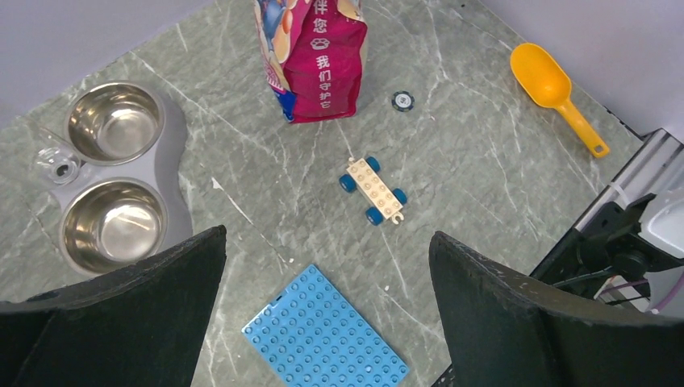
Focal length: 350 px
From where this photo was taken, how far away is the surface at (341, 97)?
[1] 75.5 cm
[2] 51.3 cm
[2] 51.3 cm
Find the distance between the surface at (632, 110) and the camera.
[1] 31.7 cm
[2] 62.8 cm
[2] 62.8 cm
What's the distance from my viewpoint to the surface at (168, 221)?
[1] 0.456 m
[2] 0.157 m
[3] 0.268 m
[1] 0.456 m
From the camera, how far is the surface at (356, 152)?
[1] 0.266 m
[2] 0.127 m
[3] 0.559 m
[3] 0.559 m
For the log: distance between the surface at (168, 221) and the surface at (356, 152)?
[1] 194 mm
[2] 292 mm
[2] 292 mm
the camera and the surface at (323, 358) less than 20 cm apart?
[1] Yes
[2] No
[2] No
